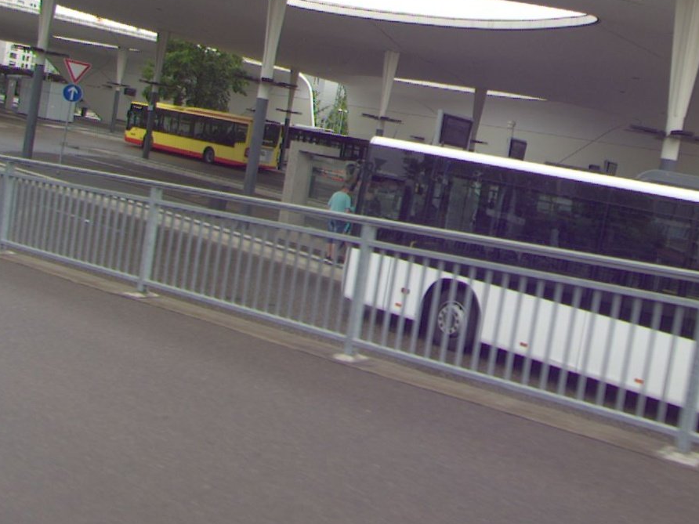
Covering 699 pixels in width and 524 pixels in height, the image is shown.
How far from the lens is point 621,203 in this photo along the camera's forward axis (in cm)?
1033

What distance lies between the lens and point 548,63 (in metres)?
26.6

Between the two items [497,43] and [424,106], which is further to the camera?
[424,106]

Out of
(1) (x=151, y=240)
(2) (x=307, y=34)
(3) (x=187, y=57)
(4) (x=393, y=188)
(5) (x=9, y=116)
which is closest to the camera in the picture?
(1) (x=151, y=240)

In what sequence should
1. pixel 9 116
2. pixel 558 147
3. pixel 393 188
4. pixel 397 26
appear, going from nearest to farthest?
pixel 393 188
pixel 397 26
pixel 558 147
pixel 9 116

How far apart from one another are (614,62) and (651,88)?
13.6ft

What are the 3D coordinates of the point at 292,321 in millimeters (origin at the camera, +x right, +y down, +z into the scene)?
(-822, 883, 12544)

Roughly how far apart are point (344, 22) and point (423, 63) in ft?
17.9

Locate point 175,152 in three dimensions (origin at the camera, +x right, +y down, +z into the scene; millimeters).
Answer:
(-10544, -6704, 51041)

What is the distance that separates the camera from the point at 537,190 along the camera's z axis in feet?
37.0

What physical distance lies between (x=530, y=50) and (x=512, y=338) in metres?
17.3

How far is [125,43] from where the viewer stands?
196 ft

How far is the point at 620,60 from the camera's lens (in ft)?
76.7

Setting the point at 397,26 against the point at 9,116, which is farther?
the point at 9,116

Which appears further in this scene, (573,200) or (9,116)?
(9,116)

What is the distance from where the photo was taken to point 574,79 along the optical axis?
28.9 metres

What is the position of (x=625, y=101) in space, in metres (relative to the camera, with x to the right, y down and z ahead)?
(12.29, -6.88, 32.68)

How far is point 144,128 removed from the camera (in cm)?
5362

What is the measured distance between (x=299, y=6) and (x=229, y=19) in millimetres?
3745

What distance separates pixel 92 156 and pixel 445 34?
20.8m

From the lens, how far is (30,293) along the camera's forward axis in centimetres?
719

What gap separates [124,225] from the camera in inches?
300

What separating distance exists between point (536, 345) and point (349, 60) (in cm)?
2955
